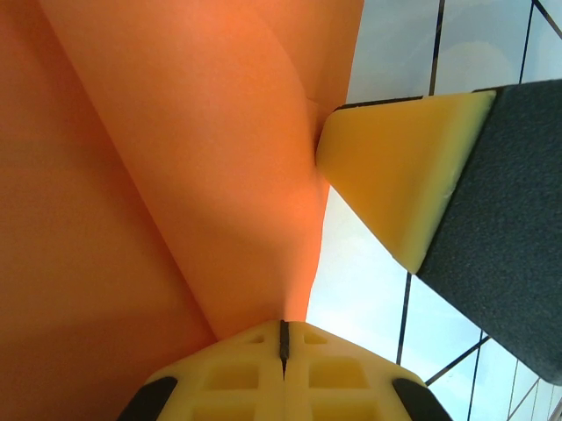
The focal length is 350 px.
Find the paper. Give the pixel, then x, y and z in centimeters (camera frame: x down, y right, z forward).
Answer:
(176, 175), at (-0.7, -2.0, 6.8)

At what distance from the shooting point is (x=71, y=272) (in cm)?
6.1

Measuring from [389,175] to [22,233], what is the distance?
6.6cm

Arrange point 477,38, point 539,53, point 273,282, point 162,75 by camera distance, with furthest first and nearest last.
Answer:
point 539,53 > point 477,38 > point 273,282 > point 162,75

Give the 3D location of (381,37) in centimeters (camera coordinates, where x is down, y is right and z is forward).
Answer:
(-5.5, 3.2, 10.8)

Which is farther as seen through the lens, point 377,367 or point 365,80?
point 365,80

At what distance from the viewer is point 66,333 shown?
6.2 centimetres

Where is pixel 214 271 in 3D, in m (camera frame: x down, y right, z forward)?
(0.013, -0.015, 0.078)

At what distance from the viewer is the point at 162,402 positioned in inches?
2.26

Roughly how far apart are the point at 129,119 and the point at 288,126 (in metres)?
0.037

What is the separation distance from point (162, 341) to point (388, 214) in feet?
0.179

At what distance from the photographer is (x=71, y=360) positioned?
6.3 centimetres

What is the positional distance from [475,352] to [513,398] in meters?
0.137

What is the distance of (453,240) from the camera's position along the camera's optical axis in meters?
0.063

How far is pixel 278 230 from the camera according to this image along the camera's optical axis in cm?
8.8

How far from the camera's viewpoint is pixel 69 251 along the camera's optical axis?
60 mm

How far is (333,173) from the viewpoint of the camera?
8.6 cm

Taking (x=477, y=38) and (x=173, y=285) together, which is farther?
(x=477, y=38)
